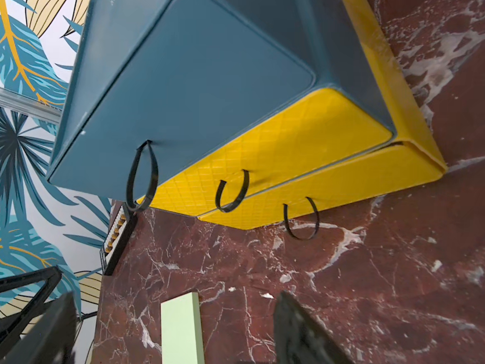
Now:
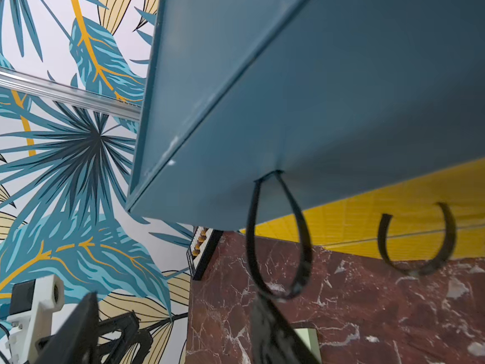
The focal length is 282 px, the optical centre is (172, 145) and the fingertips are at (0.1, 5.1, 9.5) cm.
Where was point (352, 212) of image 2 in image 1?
[203, 179]
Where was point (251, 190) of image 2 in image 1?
[135, 154]
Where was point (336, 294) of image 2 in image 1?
[212, 262]
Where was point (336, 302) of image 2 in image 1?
[212, 268]
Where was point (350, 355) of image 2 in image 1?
[218, 305]
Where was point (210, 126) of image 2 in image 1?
[109, 110]
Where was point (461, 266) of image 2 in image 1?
[280, 228]
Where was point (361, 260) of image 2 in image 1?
[228, 233]
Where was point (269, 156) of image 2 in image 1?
[144, 132]
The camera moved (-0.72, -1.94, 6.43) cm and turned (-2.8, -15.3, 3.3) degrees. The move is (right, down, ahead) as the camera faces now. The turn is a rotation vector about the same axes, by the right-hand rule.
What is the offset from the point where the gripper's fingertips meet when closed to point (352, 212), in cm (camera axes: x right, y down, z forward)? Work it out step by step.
Match in image 1: (203, 179)
Lens distortion: small
Corrected for the turn = (203, 179) rotated by (2.8, 15.3, -3.3) degrees = (285, 163)
Disparity in x = 285 - 352 = -67 px
Pixels from centre = 285 - 172 = 113 px
Depth = (focal length * move right - pixels from centre * move ahead) / disparity = (282 * (-0.72) - 113 * 6.43) / (-67) = (-203.04 - 726.59) / (-67) = -929.63 / (-67) = 13.9 cm
Right of the camera ≈ 8.9 cm
Down from the camera ≈ 3.1 cm
From the fingertips = (right, down, depth) - fingertips = (8.9, 3.1, 13.9) - (0.1, 5.1, 9.5) = (8.8, -2.0, 4.4) cm
Is that point where the fingertips would close? no
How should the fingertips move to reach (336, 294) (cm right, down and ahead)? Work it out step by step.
Match in image 1: (212, 262)
Lens distortion: small
Corrected for the turn = (212, 262) rotated by (2.8, 15.3, -3.3) degrees = (299, 250)
Disparity in y = 250 - 294 = -44 px
Pixels from centre = 250 - 145 = 105 px
Depth = (focal length * move down - pixels from centre * move ahead) / disparity = (282 * (-1.94) - 105 * 6.43) / (-44) = (-547.08 - 675.15) / (-44) = -1222.23 / (-44) = 27.8 cm
Right of the camera ≈ 16.3 cm
Down from the camera ≈ 13.7 cm
From the fingertips = (right, down, depth) - fingertips = (16.3, 13.7, 27.8) - (0.1, 5.1, 9.5) = (16.2, 8.6, 18.3) cm
Is that point where the fingertips would close? no
